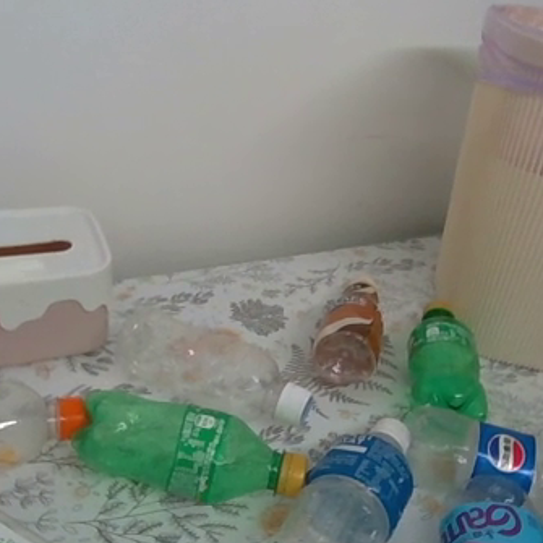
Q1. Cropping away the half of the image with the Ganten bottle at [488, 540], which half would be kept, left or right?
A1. left

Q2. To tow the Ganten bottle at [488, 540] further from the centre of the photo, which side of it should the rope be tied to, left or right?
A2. right

